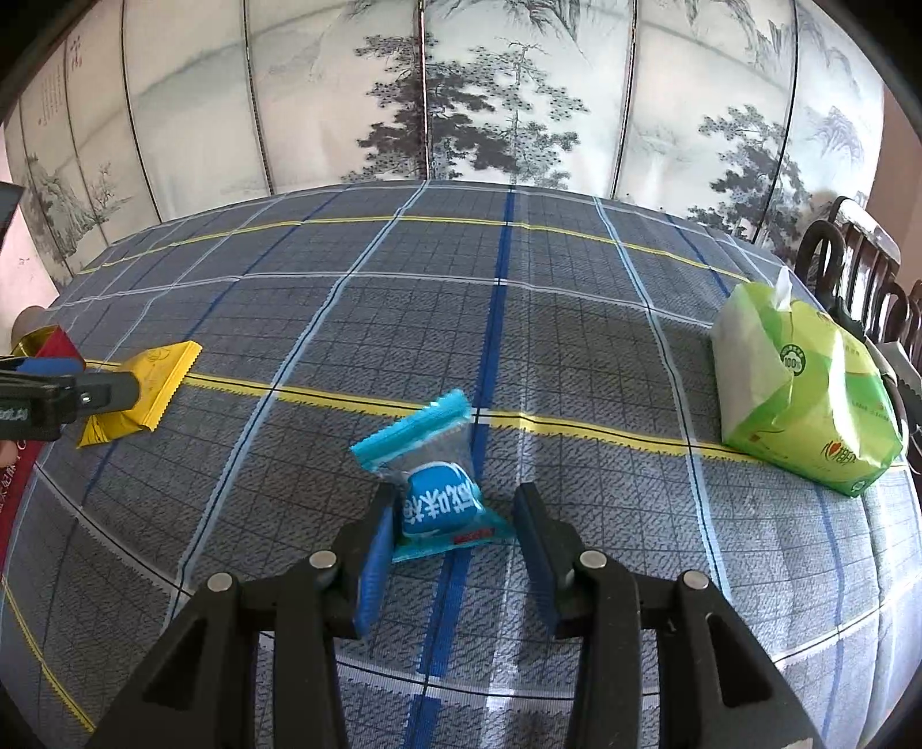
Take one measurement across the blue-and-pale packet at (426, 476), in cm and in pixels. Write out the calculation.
Real size ~ 4.6 cm
Opposite edges: (407, 416), (450, 548)
Apparent size = sqrt((450 - 407)**2 + (548 - 416)**2) = 139 px
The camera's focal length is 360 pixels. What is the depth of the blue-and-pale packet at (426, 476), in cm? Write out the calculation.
Depth = focal length * real size / apparent size = 360 * 4.6 / 139 = 11.9 cm
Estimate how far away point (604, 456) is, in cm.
13.8
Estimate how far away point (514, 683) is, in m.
0.083
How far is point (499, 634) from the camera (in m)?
0.094
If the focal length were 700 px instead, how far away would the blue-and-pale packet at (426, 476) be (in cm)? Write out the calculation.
Depth = focal length * real size / apparent size = 700 * 4.6 / 139 = 23.2 cm
